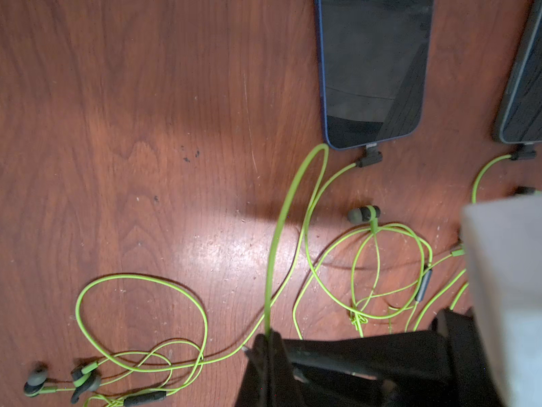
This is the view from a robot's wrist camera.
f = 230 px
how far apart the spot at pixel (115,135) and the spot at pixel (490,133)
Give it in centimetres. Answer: Roughly 28.1 cm.
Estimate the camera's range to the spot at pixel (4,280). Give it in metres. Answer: 0.164 m or so.
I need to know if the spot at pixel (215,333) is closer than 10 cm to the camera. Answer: no
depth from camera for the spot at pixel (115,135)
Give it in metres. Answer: Estimated at 0.146 m.
